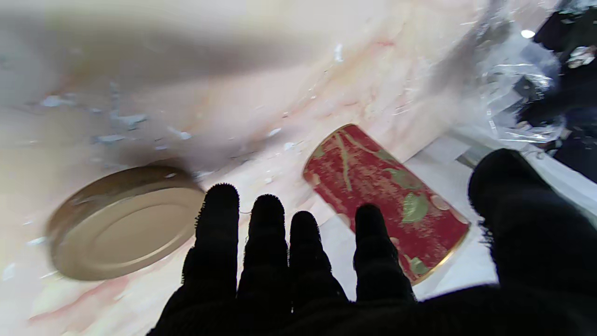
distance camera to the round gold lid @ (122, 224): 14.7 centimetres.
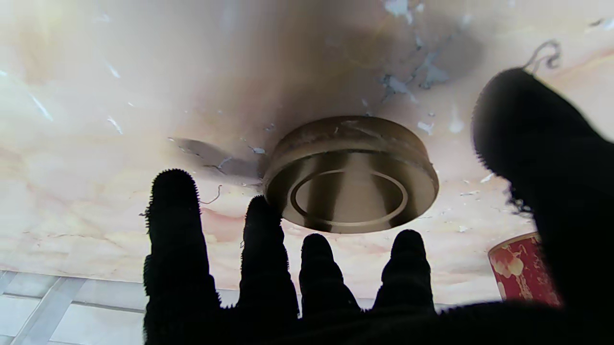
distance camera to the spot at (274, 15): 8.2 centimetres.
